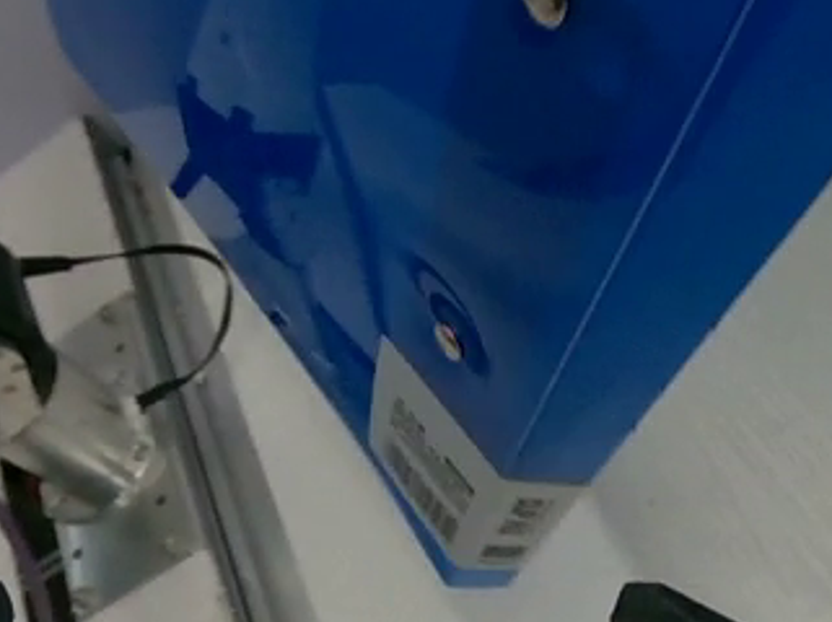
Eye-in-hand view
Relative to my fingers, the barcode label seen at (x=467, y=485) is on my right.
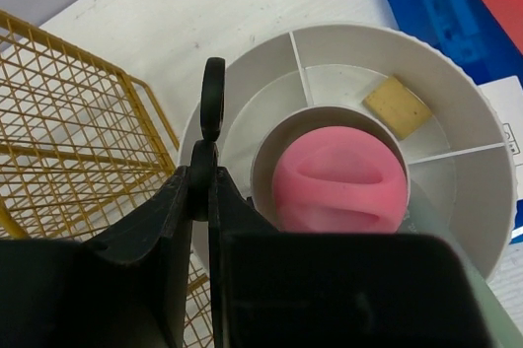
Relative to my fingers, the round white organiser seen at (x=480, y=186) is on my right.
